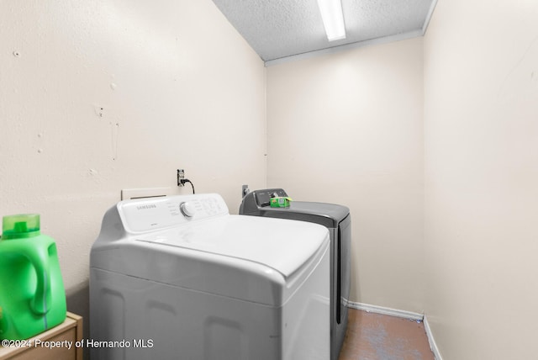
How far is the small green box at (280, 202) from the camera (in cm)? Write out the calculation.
Edges: (269, 202), (290, 202)
Real size ~ 14.5 cm
Size in the image = 290 - 269 = 21 px
Focal length ~ 230 px
Distance = focal length * real size / size in the image = 230 * 14.5 / 21 = 158.8 cm
